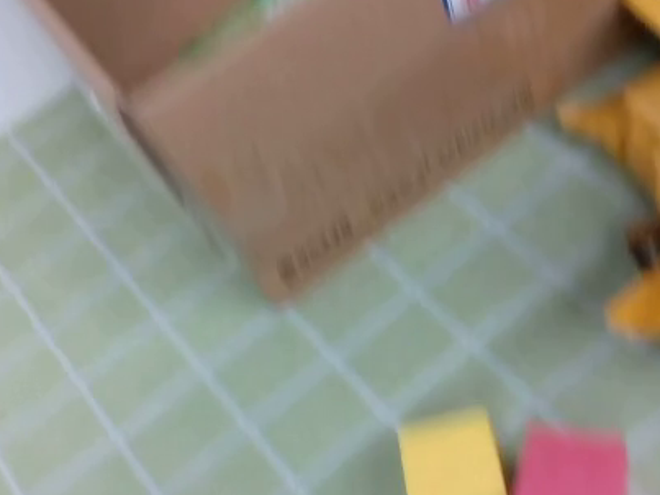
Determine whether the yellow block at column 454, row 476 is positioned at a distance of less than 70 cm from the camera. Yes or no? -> Yes
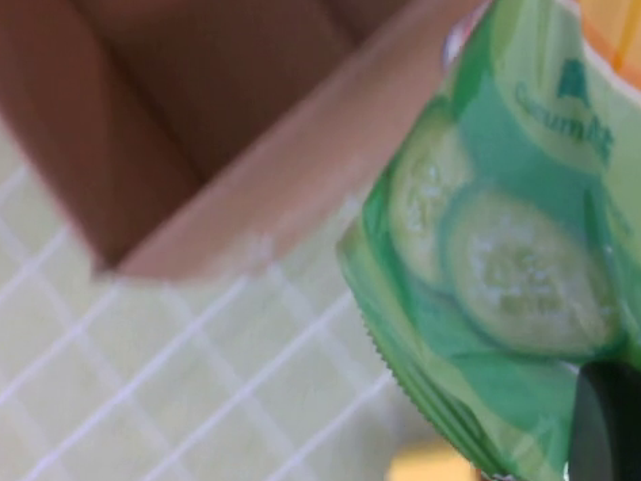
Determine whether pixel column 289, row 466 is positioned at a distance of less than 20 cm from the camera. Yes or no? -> No
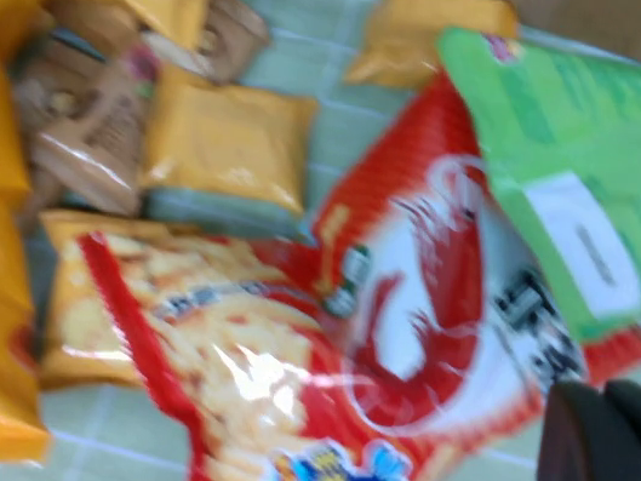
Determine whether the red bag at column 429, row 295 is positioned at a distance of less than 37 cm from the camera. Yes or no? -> Yes
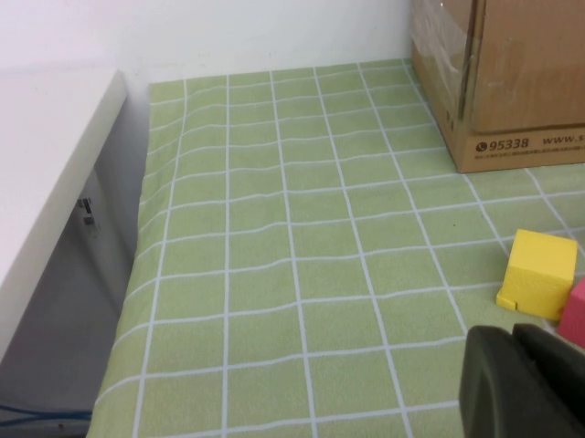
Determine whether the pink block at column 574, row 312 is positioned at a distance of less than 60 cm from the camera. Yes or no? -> Yes
